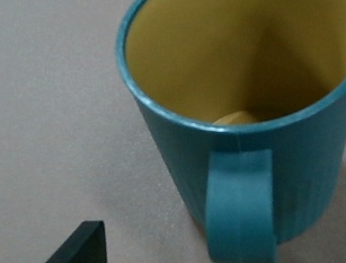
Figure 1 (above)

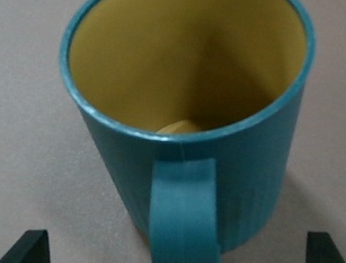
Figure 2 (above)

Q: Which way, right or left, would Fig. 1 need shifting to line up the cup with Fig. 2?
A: left
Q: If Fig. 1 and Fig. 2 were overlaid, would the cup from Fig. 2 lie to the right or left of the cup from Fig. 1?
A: left
